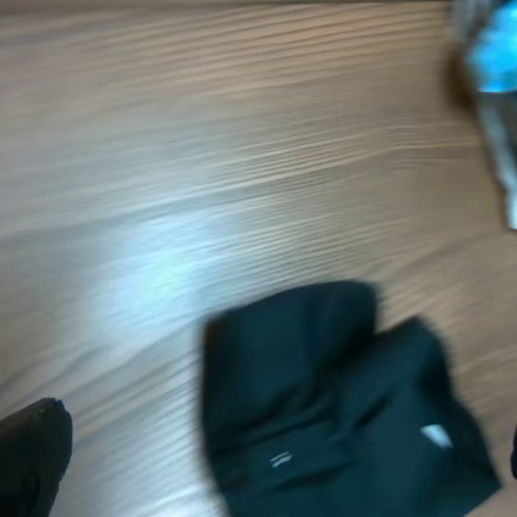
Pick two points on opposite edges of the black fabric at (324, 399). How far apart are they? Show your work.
True size ≈ 20.9 cm
Endpoints: (203, 399), (454, 399)
Size in the image = 454 − 203 = 251 px
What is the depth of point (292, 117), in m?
0.421
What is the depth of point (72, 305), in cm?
33.3
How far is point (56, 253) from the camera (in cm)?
33.4
